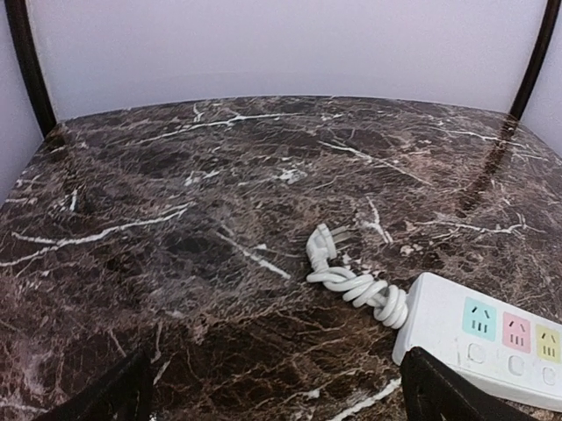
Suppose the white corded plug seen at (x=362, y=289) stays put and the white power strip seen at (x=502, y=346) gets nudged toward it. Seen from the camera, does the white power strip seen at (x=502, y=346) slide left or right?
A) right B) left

B

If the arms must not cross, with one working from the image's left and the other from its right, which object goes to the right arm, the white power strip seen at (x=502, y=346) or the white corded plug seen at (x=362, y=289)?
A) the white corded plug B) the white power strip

B

